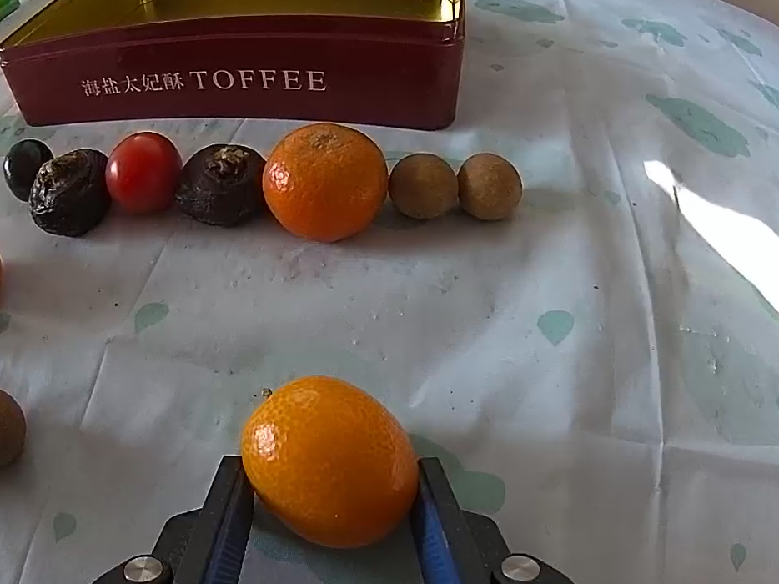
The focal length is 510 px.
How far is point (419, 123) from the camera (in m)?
0.20
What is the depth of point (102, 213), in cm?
18.2
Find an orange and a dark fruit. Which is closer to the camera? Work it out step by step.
Orange: pixel (329, 460), depth ~ 9.8 cm
Dark fruit: pixel (223, 178), depth ~ 16.8 cm
Comparison: 9.8 < 16.8
Closer: orange
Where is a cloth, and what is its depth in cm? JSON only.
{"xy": [714, 374], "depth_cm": 13.7}
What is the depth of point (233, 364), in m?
0.15
